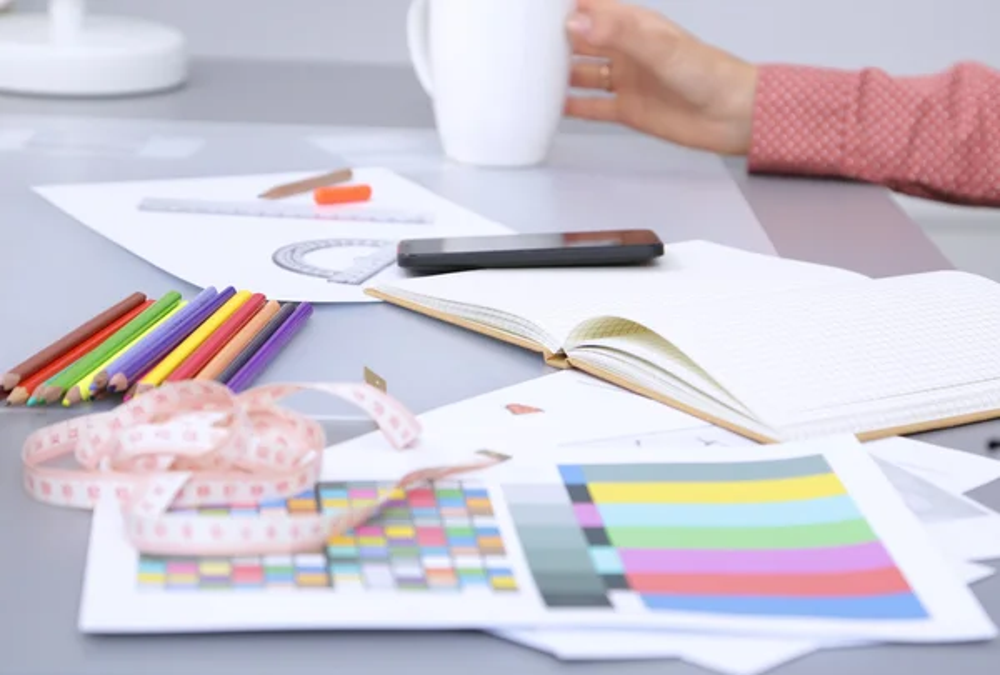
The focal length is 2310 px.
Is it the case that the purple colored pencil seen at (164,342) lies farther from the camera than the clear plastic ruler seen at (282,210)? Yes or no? no
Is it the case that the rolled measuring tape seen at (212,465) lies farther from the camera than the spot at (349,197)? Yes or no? no
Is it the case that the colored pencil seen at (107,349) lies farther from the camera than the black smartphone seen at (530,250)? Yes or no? no
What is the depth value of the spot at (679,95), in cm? 150.6
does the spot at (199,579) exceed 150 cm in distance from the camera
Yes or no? no
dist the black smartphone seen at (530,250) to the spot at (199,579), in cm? 37.2
